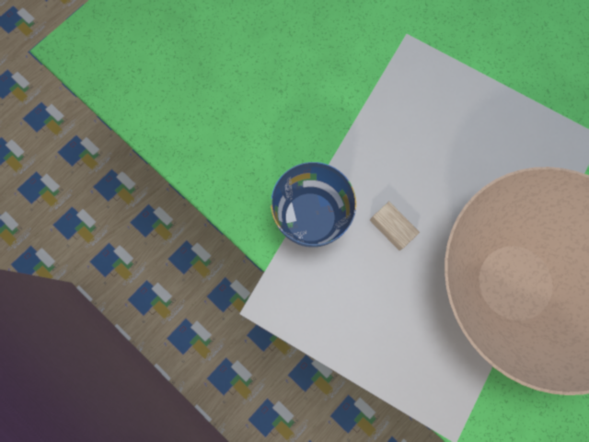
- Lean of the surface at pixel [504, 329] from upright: 40°
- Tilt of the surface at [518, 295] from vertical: 90°
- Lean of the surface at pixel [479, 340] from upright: 33°
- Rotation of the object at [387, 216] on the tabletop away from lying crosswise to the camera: 47°
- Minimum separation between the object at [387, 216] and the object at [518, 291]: 2 inches
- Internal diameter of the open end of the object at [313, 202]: 4 inches
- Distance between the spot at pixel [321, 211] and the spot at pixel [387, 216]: 3 inches
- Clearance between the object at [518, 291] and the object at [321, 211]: 4 inches
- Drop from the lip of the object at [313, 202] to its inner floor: 3 inches
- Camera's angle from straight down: 12°
